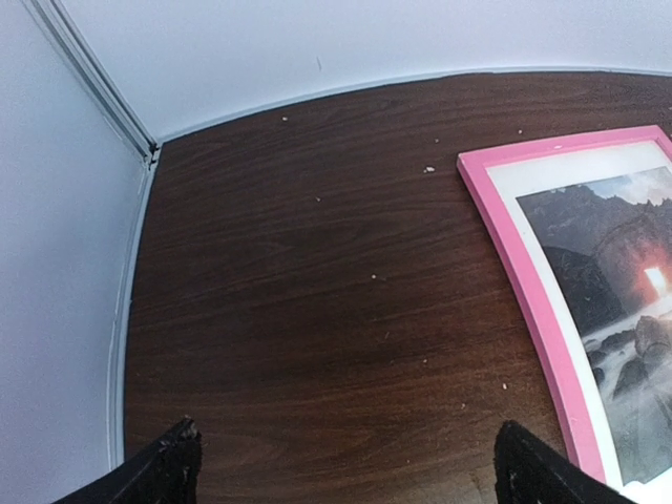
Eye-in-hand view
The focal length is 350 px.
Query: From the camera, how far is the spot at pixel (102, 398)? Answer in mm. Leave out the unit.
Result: 308
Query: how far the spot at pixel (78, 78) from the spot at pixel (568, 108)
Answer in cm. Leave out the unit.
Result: 69.1
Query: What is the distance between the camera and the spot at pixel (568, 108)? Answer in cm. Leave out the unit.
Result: 39.6
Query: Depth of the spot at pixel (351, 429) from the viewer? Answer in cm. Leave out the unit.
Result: 26.7
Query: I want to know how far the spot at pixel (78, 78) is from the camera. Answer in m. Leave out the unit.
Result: 0.352
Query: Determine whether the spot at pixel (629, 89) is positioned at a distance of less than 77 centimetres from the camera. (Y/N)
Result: Y
